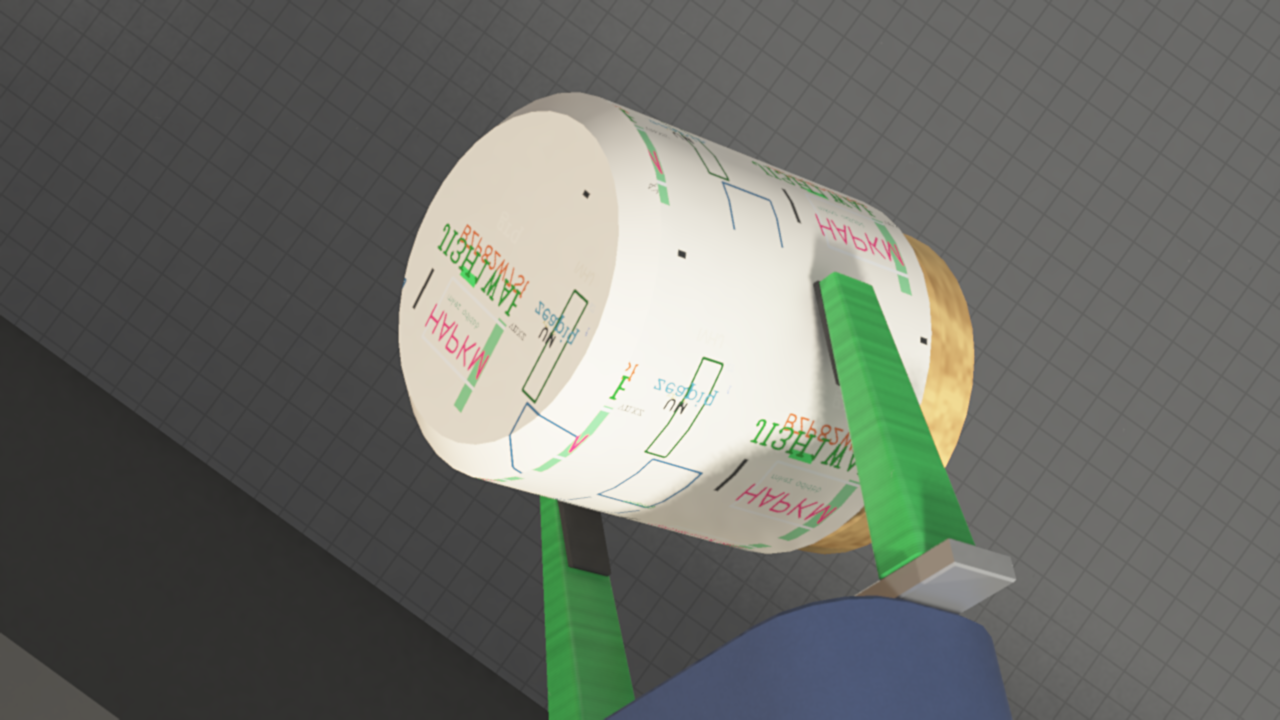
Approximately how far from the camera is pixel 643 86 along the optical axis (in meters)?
1.53

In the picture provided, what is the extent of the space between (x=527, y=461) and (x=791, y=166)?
98.3 centimetres

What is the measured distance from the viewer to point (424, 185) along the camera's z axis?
1528mm

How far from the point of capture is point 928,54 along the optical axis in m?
1.53

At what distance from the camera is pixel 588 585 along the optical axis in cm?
61.2

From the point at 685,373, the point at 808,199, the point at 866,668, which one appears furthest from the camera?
the point at 808,199

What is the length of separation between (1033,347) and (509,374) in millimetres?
989

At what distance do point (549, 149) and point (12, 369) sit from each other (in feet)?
2.43

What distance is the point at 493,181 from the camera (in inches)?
23.03

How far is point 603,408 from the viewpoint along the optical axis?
1.800ft

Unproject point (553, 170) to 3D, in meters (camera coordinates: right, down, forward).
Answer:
(-0.018, -0.040, 0.570)

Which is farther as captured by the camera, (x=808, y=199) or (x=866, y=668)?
(x=808, y=199)

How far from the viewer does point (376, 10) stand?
60.42 inches

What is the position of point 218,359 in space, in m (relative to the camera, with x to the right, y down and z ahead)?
(-0.235, 0.000, 1.521)

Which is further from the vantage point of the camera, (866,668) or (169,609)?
(169,609)

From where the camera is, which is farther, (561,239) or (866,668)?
(561,239)

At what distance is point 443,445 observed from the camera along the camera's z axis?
22.81 inches

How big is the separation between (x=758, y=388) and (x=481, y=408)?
0.06 m

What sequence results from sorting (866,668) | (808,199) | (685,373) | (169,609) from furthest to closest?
1. (169,609)
2. (808,199)
3. (685,373)
4. (866,668)

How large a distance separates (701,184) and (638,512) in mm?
75

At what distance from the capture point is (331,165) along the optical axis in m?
1.53

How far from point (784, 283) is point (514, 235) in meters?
0.06

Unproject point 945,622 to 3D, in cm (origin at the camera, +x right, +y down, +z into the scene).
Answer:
(5.9, 5.1, 53.1)
